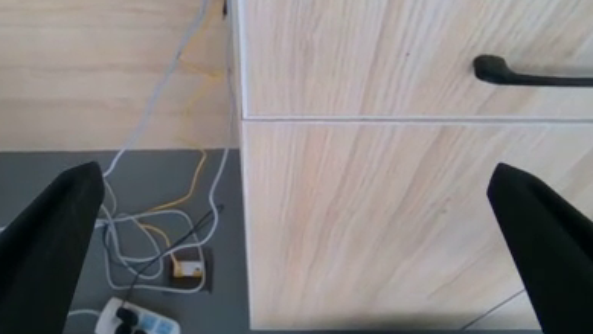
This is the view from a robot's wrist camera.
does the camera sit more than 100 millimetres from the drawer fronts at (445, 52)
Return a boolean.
true
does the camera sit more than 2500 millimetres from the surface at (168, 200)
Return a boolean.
false
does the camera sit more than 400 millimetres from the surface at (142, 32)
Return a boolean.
true
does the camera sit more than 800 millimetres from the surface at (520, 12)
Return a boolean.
false
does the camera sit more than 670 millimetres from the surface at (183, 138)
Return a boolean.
true
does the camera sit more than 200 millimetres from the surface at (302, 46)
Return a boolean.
true
